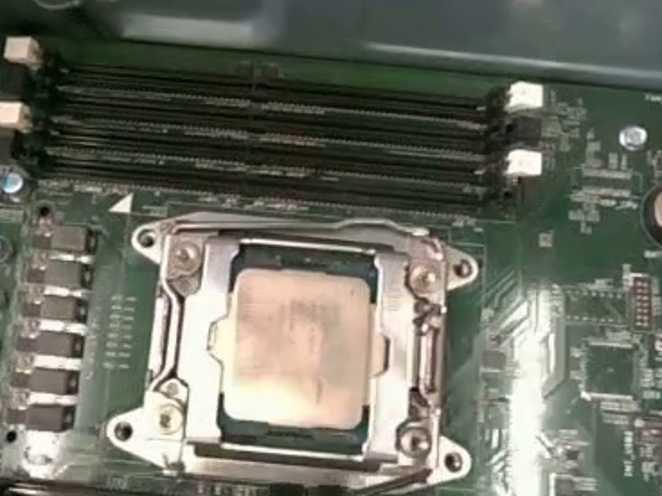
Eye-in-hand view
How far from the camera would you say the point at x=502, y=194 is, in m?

0.210 meters

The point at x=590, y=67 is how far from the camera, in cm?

22.7 centimeters

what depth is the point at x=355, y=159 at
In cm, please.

21.7 centimeters

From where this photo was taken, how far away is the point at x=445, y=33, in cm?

21.1 centimeters

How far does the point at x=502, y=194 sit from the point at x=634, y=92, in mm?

63 millimeters

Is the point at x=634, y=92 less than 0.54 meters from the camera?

yes

